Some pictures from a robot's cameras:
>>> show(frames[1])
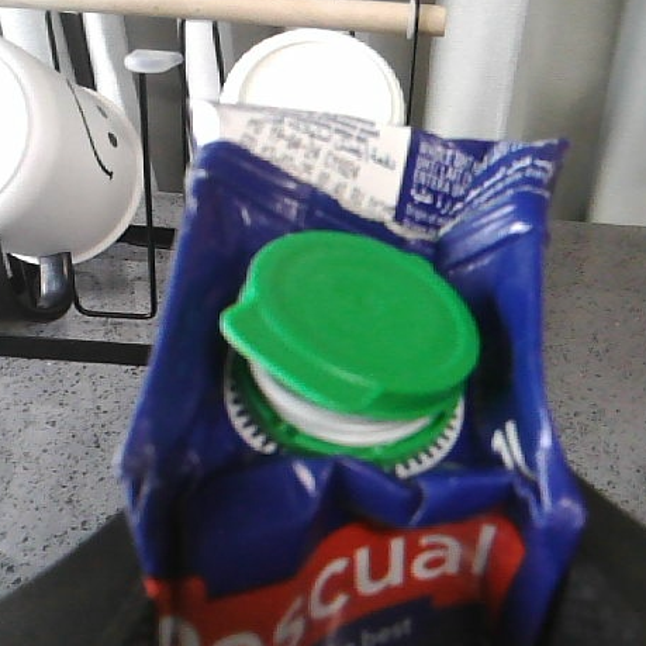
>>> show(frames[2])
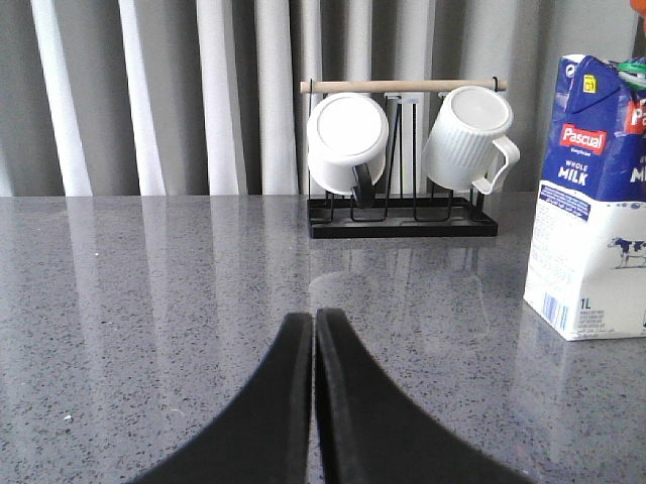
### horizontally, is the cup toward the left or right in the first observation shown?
left

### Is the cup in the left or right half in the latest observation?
right

